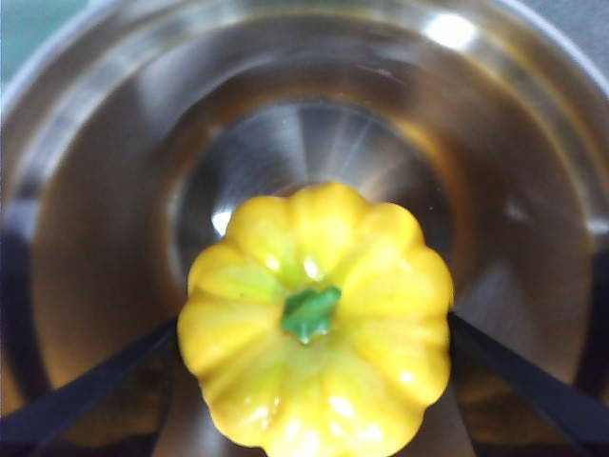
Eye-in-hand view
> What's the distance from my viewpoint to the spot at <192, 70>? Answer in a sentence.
I'd say 13.8 cm.
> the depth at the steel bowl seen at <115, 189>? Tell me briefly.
14.2 cm or so.
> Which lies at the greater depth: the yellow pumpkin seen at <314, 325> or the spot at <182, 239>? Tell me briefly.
Probably the spot at <182, 239>.
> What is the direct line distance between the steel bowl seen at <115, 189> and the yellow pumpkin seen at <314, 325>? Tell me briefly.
Roughly 8.5 cm.
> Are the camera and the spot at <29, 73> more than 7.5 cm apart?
yes
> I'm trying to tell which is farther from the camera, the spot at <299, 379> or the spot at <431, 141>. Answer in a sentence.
My answer is the spot at <431, 141>.
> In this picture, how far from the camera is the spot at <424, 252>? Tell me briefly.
Maybe 11.4 cm.
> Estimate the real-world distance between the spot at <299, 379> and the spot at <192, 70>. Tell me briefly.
About 10.0 cm.
